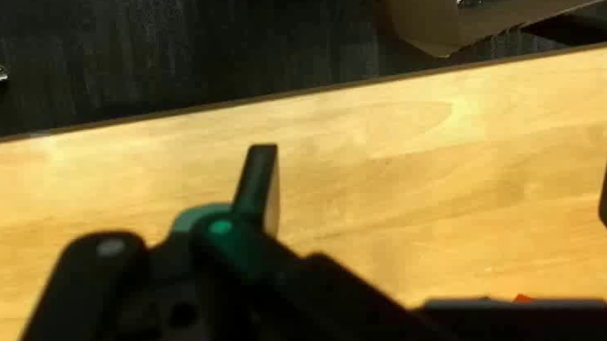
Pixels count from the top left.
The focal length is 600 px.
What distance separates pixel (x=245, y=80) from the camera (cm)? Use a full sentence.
In camera coordinates, pixel (x=245, y=80) has a depth of 139.8 cm.

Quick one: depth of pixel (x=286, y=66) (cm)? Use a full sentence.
Pixel (x=286, y=66) lies at roughly 139.7 cm from the camera.

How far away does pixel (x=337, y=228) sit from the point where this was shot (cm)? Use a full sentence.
In this image, the depth of pixel (x=337, y=228) is roughly 58.1 cm.

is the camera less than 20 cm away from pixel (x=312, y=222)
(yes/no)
no

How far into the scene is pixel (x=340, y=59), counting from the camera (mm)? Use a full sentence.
The range from the camera to pixel (x=340, y=59) is 1404 mm.

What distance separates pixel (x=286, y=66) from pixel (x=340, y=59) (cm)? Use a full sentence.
The distance of pixel (x=286, y=66) from pixel (x=340, y=59) is about 12.7 cm.

